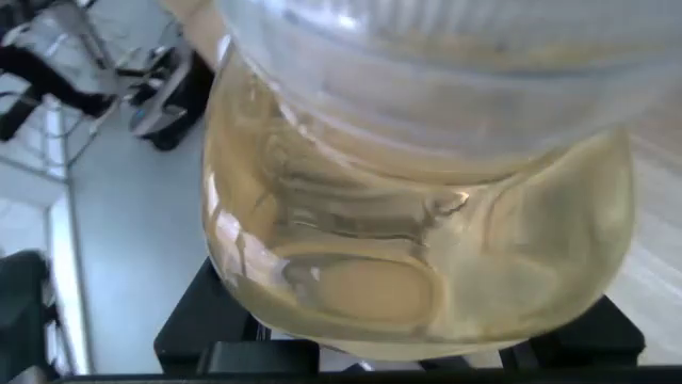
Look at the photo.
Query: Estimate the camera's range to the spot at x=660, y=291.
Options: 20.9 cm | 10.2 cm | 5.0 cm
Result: 20.9 cm
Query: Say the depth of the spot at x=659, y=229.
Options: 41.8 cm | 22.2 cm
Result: 22.2 cm
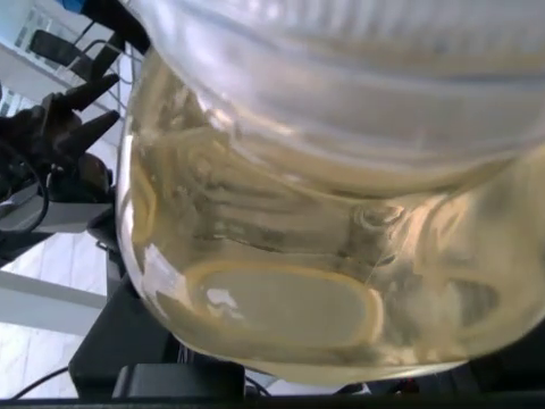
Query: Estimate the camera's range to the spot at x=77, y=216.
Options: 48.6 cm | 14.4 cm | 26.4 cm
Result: 48.6 cm
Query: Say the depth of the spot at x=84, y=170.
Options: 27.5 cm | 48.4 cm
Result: 48.4 cm
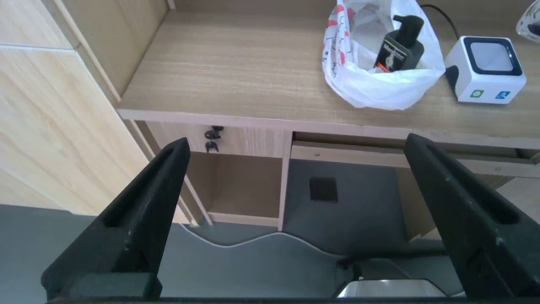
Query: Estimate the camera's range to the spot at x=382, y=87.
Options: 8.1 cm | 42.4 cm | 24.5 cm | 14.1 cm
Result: 42.4 cm
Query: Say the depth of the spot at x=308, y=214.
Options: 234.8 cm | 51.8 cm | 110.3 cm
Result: 110.3 cm
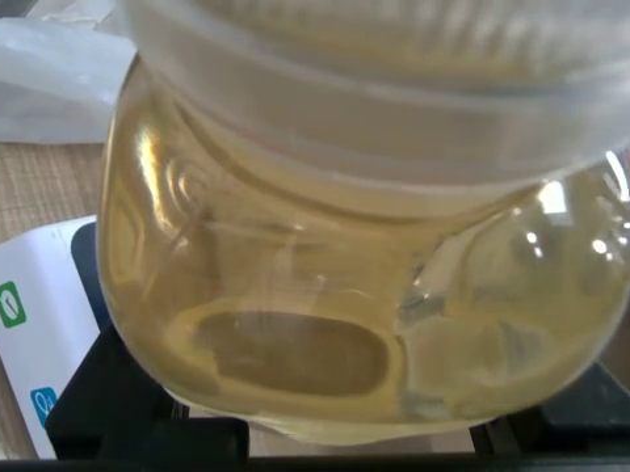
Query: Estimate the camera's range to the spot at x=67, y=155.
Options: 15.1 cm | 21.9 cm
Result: 21.9 cm
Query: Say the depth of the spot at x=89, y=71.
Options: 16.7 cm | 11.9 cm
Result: 16.7 cm
